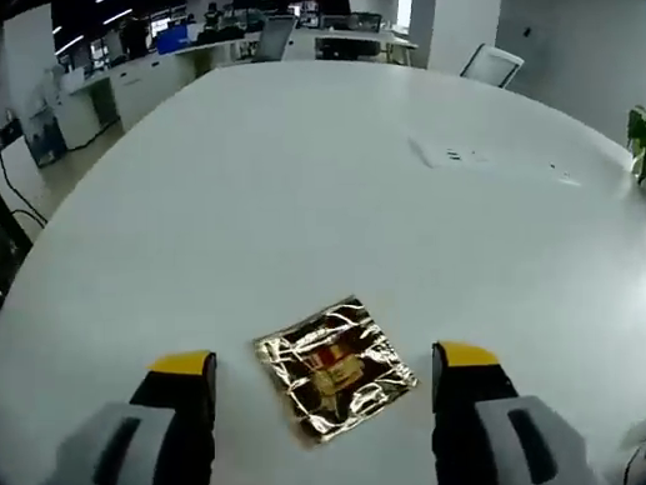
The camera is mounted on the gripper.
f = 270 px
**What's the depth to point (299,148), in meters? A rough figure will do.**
Point (299,148) sits about 0.26 meters away.

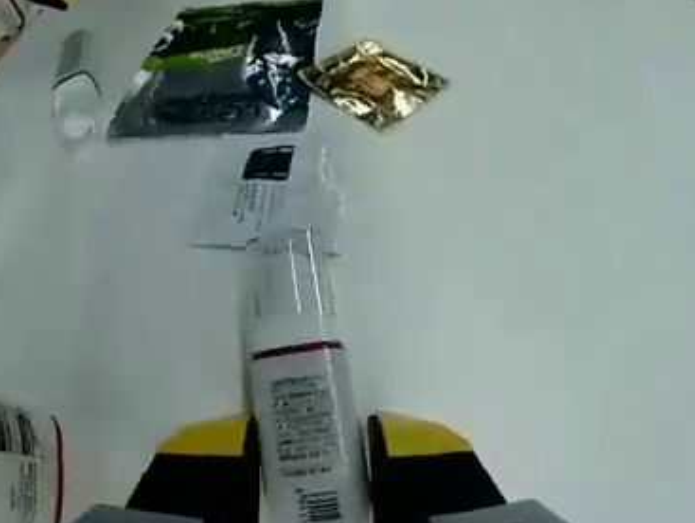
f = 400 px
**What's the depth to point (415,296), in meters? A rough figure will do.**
Point (415,296) sits about 0.15 meters away.

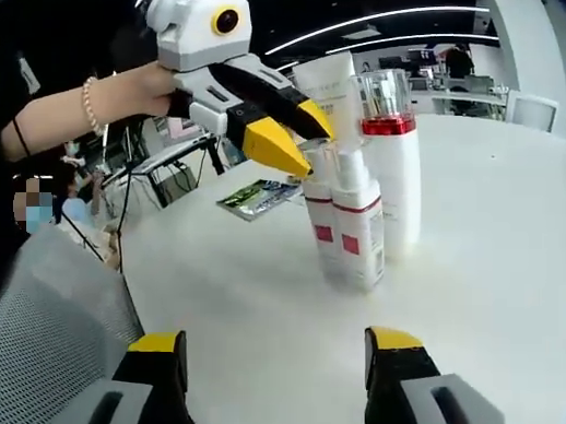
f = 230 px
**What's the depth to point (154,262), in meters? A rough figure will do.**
Point (154,262) sits about 0.33 meters away.

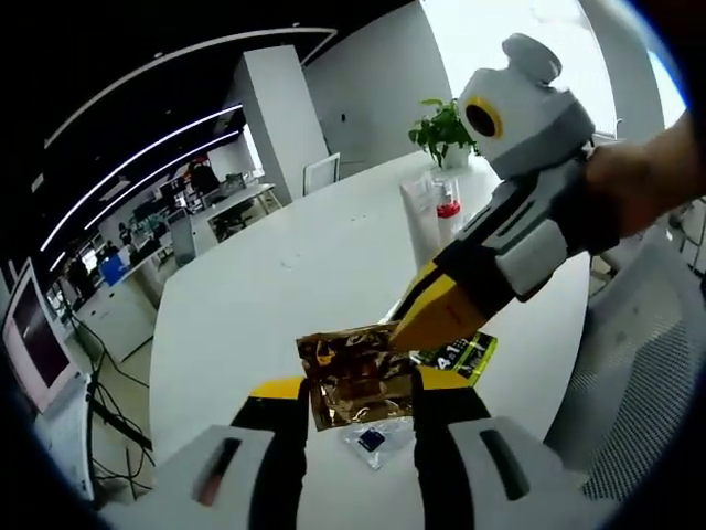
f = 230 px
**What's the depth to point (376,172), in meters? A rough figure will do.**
Point (376,172) sits about 1.21 meters away.

